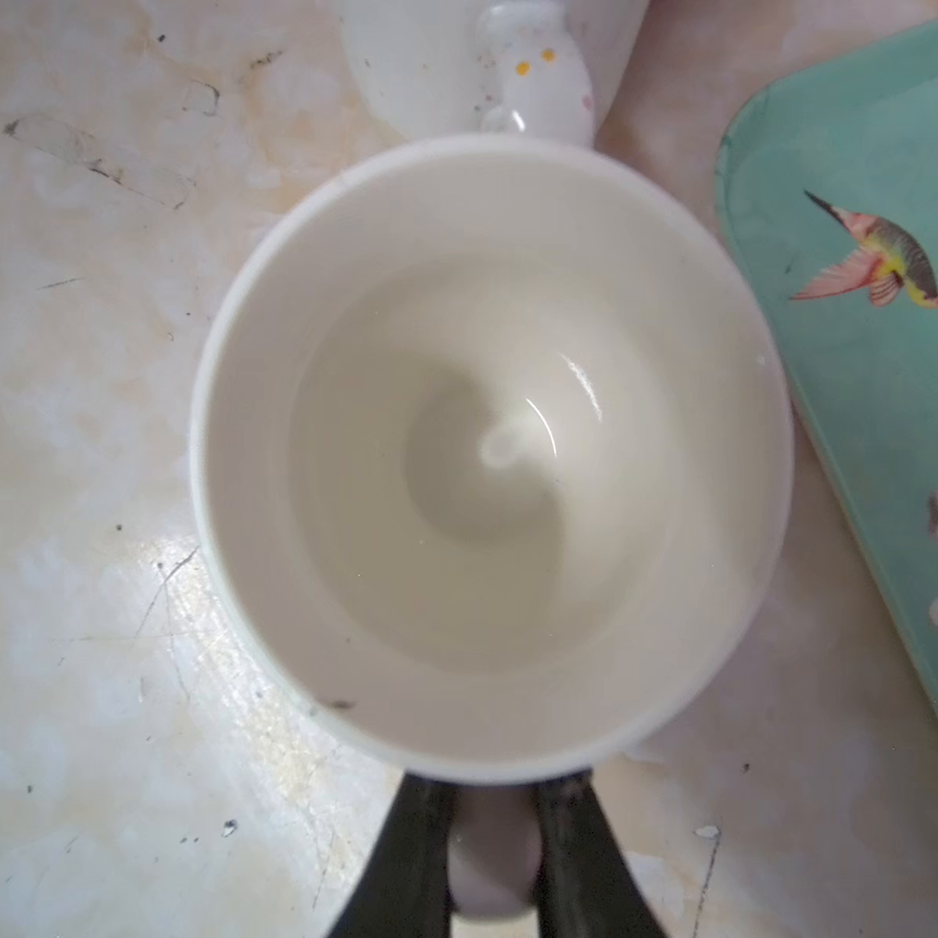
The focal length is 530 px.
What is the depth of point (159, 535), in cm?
16.9
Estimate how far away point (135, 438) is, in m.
0.174
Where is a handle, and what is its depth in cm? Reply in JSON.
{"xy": [532, 53], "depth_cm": 10.1}
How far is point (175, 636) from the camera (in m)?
0.165
